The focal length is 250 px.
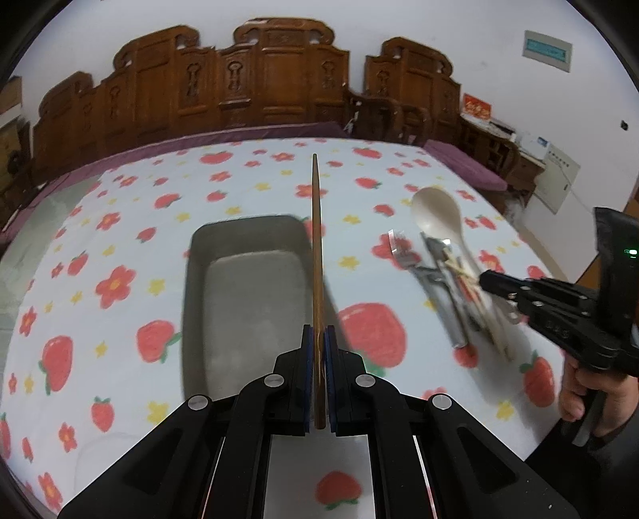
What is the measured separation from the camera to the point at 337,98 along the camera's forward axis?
1.07 meters

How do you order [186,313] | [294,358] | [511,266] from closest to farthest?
[294,358] < [186,313] < [511,266]

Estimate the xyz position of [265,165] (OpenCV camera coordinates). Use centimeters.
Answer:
(-11.3, -22.3, 47.4)

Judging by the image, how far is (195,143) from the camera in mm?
878

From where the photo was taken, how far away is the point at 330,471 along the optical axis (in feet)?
0.48

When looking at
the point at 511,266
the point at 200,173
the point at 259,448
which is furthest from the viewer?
the point at 200,173

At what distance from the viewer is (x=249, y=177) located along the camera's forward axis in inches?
17.01

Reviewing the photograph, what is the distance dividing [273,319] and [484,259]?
343 millimetres

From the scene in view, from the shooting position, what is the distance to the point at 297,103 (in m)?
1.05

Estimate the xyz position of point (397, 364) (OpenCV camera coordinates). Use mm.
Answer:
(75, 89, 215)

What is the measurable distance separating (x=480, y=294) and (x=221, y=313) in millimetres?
324

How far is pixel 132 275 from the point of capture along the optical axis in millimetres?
251

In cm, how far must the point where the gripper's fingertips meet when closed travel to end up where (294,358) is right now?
4.0

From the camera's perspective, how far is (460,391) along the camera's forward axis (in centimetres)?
19.5

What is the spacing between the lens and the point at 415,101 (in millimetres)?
1141

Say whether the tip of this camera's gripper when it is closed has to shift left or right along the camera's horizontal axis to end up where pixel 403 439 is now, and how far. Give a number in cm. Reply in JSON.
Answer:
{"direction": "right", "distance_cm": 2.1}

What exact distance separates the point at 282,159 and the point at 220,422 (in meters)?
0.53

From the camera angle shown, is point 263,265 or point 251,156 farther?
point 251,156

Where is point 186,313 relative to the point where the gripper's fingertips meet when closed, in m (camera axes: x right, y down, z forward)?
(-0.106, -0.001, 0.044)

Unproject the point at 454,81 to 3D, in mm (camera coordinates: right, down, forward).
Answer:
(894, -1252, 1063)

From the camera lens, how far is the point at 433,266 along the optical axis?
0.31 metres

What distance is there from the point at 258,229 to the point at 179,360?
0.16 meters

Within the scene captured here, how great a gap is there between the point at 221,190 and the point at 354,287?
0.29 meters

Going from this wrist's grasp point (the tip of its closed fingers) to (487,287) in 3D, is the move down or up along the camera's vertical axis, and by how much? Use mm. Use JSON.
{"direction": "up", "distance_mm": 21}

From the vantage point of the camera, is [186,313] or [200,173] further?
[200,173]

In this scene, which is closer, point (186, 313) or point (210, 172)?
point (186, 313)

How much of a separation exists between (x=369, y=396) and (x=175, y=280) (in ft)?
0.87
